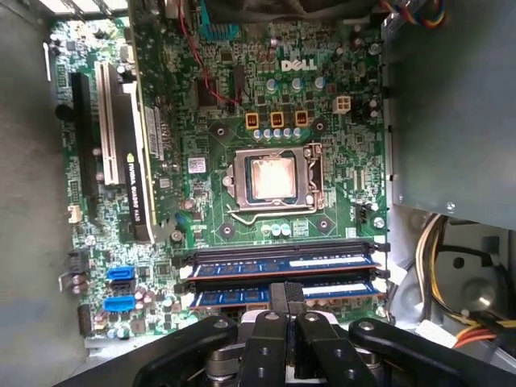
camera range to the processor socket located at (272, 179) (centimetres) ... 23.9
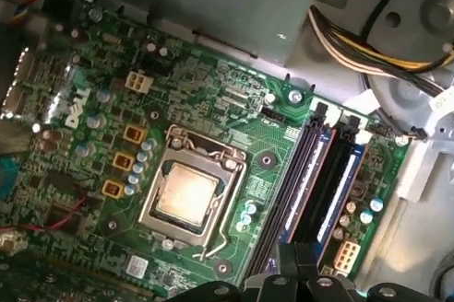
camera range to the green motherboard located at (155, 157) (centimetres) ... 22.5
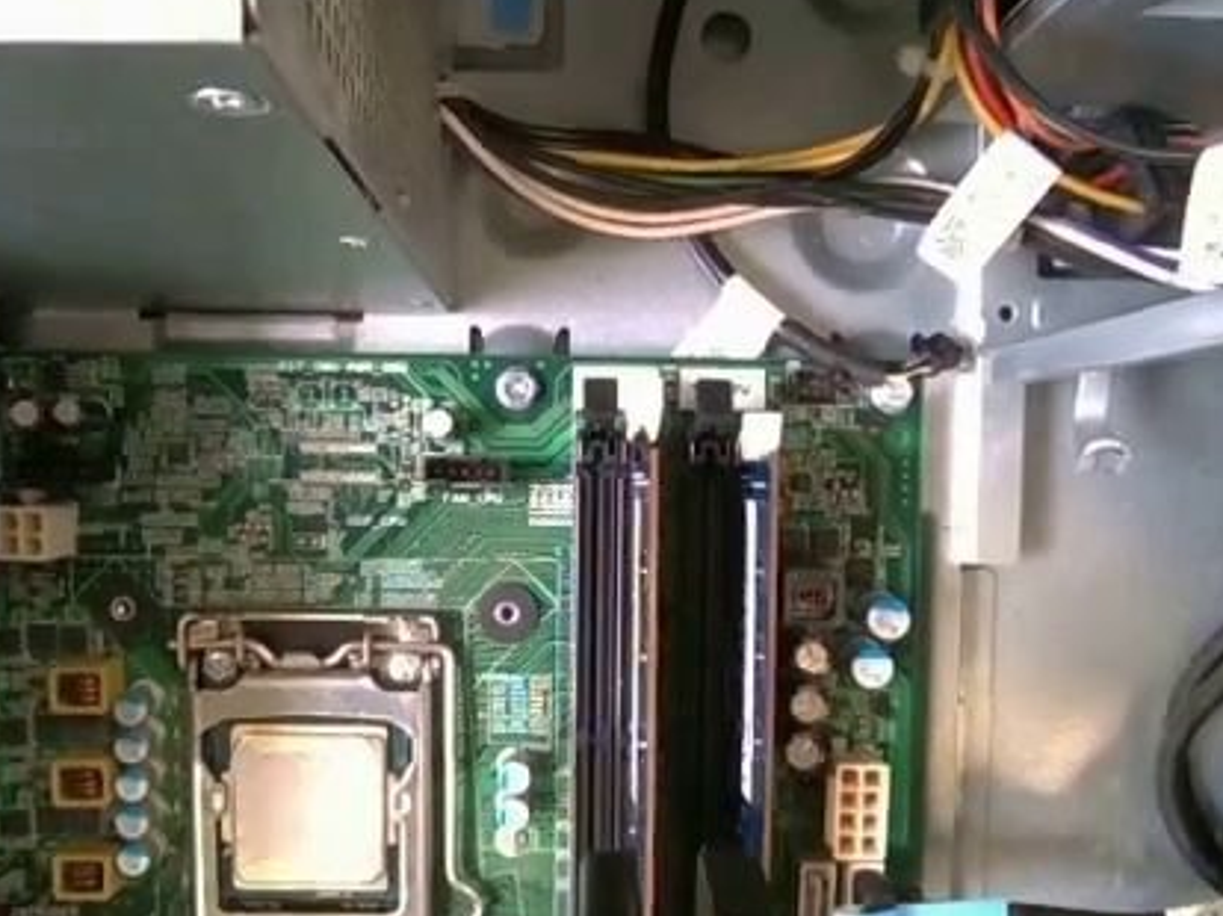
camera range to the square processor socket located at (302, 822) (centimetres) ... 22.5
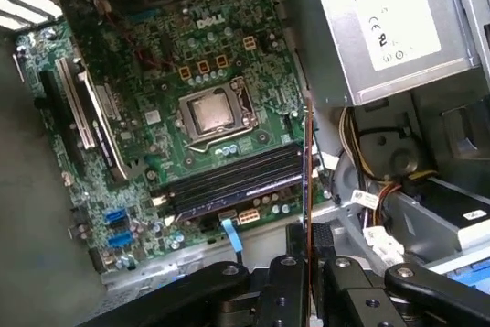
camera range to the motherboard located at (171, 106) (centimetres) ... 34.9
